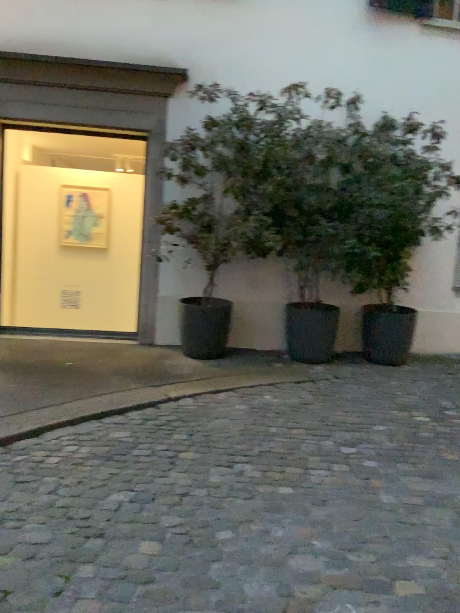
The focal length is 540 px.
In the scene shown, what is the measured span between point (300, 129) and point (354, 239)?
109 centimetres

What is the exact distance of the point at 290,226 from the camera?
477 cm

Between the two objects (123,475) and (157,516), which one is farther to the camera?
(123,475)

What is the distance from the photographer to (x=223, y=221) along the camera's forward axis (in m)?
4.85

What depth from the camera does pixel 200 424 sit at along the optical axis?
141 inches

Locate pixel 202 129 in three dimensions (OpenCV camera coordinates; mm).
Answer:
(-224, -1486, 4509)

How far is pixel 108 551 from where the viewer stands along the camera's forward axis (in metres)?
2.17

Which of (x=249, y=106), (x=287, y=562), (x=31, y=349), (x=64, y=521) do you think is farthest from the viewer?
(x=31, y=349)

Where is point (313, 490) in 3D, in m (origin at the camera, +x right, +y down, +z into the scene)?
(0.41, 0.91, 2.73)

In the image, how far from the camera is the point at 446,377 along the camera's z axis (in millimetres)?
4873

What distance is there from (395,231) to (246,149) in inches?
58.7

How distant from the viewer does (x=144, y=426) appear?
350 cm

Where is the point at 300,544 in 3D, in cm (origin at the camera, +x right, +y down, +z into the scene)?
(29, 97, 226)

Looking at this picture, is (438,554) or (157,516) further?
(157,516)

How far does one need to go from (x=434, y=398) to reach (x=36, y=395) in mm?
2997

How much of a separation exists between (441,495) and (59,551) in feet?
5.90

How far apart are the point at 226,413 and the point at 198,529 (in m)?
1.48

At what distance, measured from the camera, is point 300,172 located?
479 centimetres

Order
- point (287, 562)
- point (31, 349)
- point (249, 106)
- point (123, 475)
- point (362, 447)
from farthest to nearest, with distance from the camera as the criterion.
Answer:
point (31, 349), point (249, 106), point (362, 447), point (123, 475), point (287, 562)

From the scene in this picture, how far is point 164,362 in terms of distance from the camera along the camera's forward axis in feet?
16.2

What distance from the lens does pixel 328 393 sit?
4.35 metres

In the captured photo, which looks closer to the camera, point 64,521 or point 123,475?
point 64,521

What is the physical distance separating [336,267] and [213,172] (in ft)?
4.59
